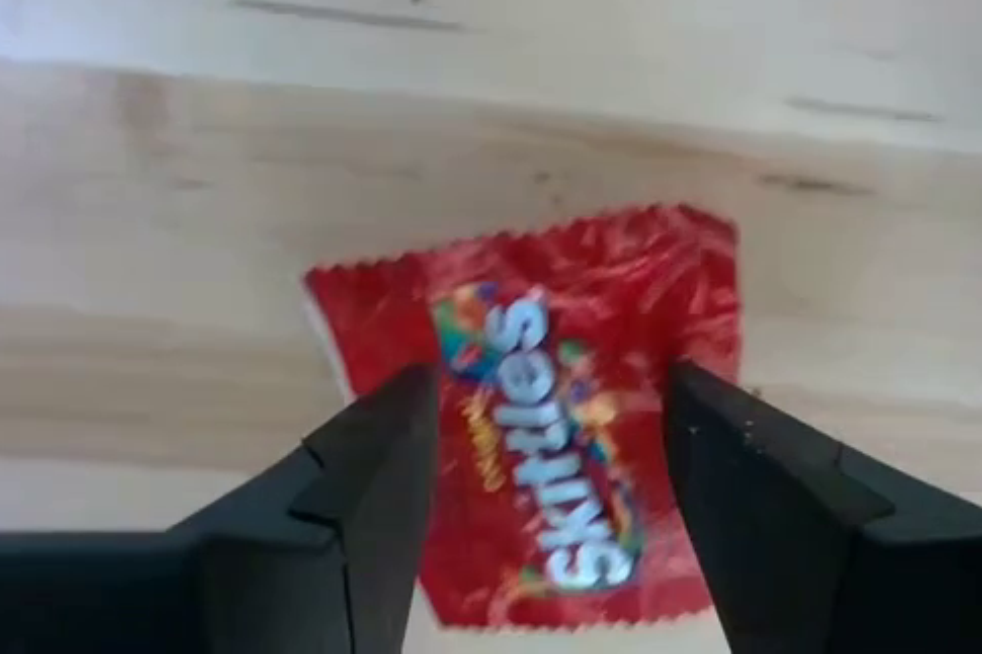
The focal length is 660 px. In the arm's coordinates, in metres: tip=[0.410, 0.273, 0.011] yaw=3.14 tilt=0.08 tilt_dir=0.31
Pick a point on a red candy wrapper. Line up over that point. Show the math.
Red candy wrapper: at (553, 316)
Spot straight below the gripper: (567, 399)
Offset right in the image ≈ -0.002 m
Offset up in the image ≈ 0.016 m
Image right, in the arm's axes = (cos(yaw), sin(yaw)) = (cos(3.14), sin(3.14)) = (-1.000, 0.002)
Image up, in the arm's axes = (-sin(yaw), cos(yaw)) = (-0.002, -1.000)
Move = offset right * image right + offset up * image up = -0.002 * (-1.000, 0.002) + 0.016 * (-0.002, -1.000) = (0.002, -0.016) m
Goal = tip + move = (0.410, 0.273) + (0.002, -0.016) = (0.412, 0.257) m
Distance to move = sqrt(0.002^2 + (-0.016)^2) = 0.016 m
Already lined up (within 0.02 m)? 0.016 < 0.02, so yes
